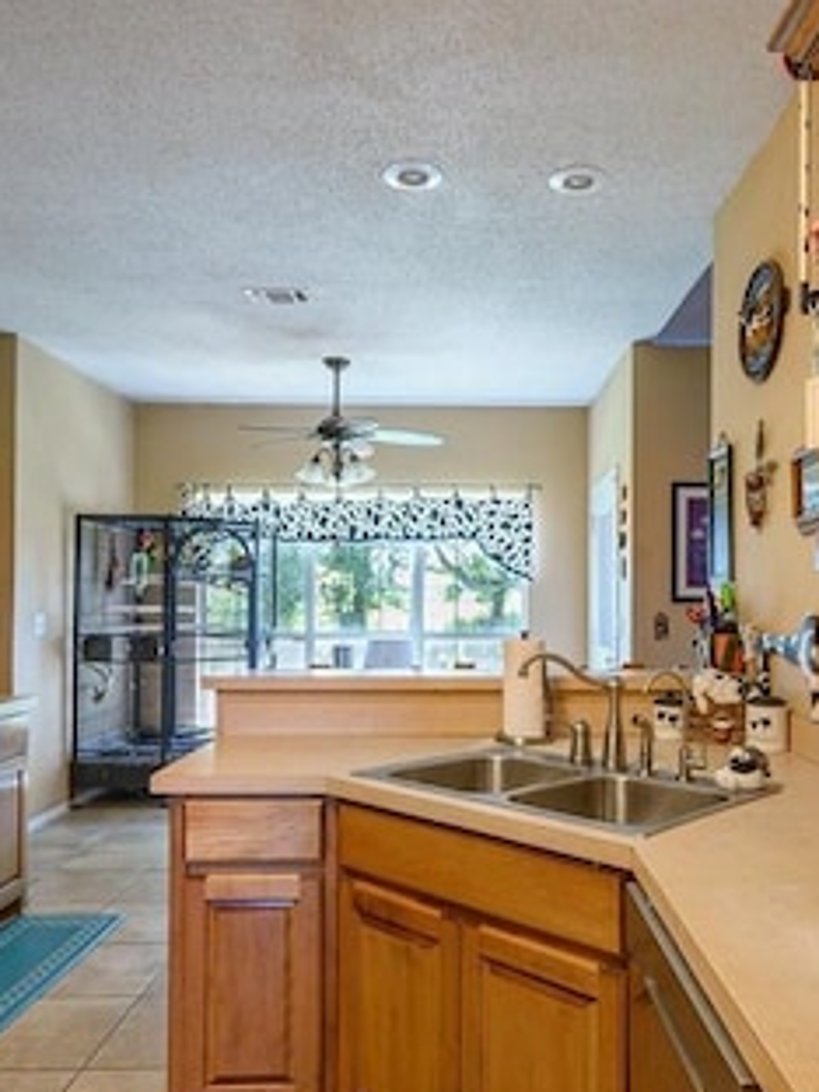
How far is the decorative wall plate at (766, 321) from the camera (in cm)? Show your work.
Opposite edges: (772, 258), (750, 381)
Physical span: about 34.2 cm
Apparent span = sqrt((772 - 750)^2 + (381 - 258)^2) = 125 px
Focal length: about 950 px
Distance = focal length * physical span / apparent span = 950 * 34.2 / 125 = 259.9 cm
